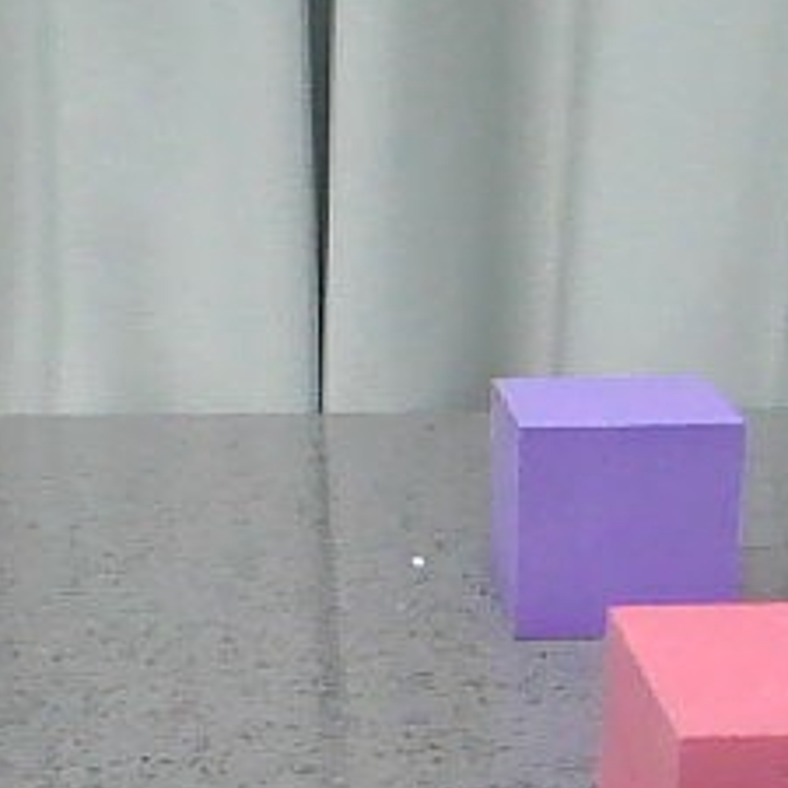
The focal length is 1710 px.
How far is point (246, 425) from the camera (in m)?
0.701
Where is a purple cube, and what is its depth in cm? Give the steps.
Pixel: (618, 471)
Edges: (495, 506), (740, 506)
Apparent size = 740 - 495 = 245 px
Real size ≈ 6.6 cm
Distance = focal length · real size / apparent size = 1710 · 6.6 / 245 = 46.1 cm
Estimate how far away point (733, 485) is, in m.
0.457
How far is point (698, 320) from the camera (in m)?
0.716
